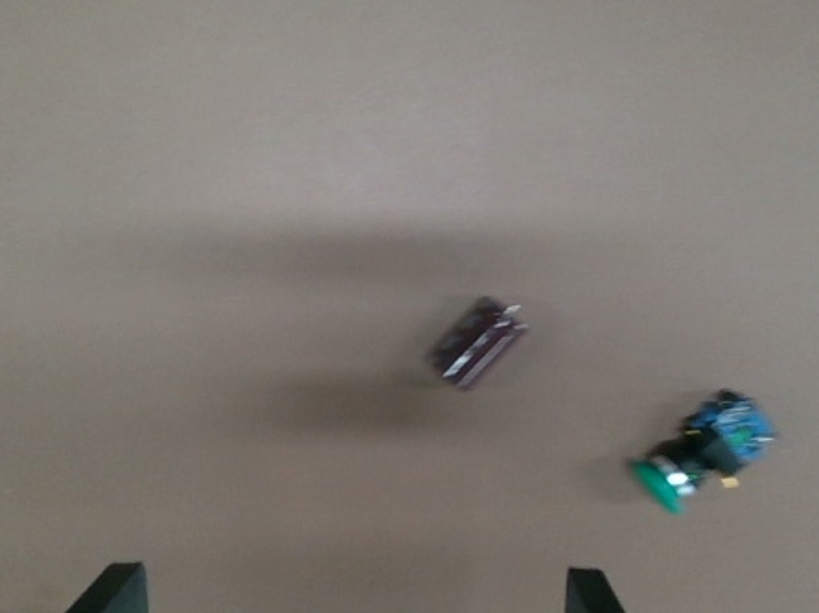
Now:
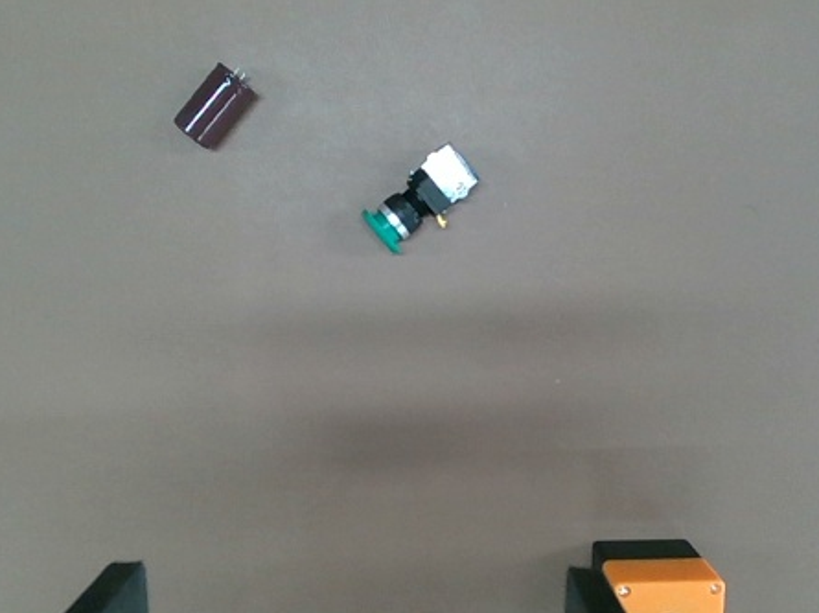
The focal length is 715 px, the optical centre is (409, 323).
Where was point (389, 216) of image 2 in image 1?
[671, 473]
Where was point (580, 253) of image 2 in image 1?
out of view
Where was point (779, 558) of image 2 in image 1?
out of view
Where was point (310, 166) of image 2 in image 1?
[573, 408]
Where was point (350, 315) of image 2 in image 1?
[602, 568]
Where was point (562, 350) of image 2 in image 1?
out of view
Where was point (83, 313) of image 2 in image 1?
[298, 561]
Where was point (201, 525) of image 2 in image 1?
out of view
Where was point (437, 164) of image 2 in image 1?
[726, 419]
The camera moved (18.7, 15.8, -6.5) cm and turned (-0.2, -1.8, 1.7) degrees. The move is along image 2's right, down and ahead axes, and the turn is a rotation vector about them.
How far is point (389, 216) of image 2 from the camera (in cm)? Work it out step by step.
Match in image 1: (671, 473)
Lens distortion: small
Corrected for the turn = (671, 473) rotated by (0.2, 1.8, -1.7) degrees = (701, 464)
Disparity in x = 701 - 389 = 312 px
Pixels from centre = 701 - 409 = 292 px
Depth = (focal length × move right - pixels from centre × move ahead) / disparity = (715 × 18.7 - 292 × (-6.5)) / 312 = (13370.5 - (-1898)) / 312 = 15268.5 / 312 = 48.9 cm
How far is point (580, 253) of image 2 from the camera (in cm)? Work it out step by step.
Match in image 1: out of view, so can't triangulate
Estimated depth ≈ 51.4 cm
